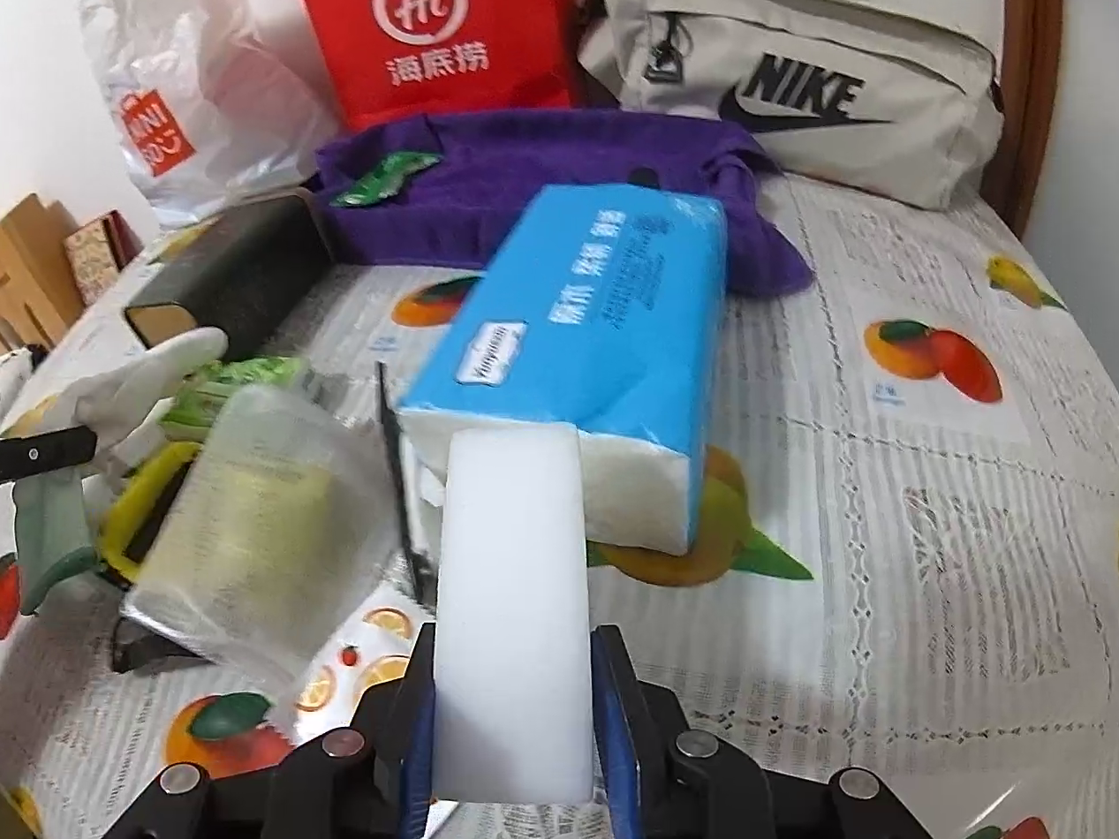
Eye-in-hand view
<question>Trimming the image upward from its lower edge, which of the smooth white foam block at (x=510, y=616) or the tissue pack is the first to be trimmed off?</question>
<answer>the smooth white foam block</answer>
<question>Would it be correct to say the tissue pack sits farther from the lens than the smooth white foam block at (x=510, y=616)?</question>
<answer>yes</answer>
